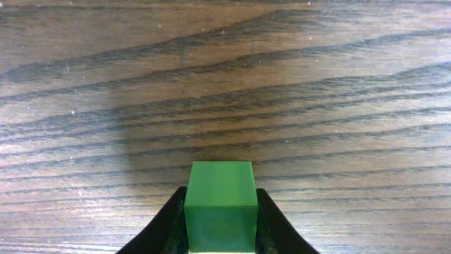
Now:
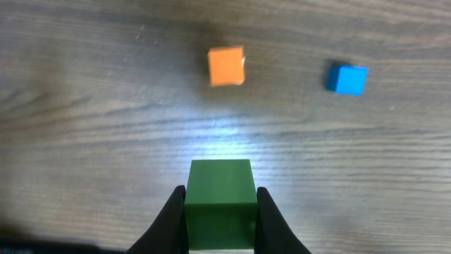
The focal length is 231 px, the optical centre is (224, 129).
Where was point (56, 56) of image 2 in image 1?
out of view
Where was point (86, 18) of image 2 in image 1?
out of view
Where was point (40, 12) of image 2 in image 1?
out of view
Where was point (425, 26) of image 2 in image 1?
out of view
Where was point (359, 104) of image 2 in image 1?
out of view
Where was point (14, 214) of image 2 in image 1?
out of view
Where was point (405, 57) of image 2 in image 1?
out of view
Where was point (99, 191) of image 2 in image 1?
out of view
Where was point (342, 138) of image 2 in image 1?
out of view
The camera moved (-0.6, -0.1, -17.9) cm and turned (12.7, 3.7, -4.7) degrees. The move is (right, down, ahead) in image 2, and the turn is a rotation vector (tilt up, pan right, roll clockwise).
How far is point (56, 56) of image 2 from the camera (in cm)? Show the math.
Same point in image 1: out of view, so can't triangulate
Depth by eye ≈ 25.2 cm
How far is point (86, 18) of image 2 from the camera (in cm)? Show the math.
Same point in image 1: out of view, so can't triangulate
Depth by eye ≈ 24.3 cm
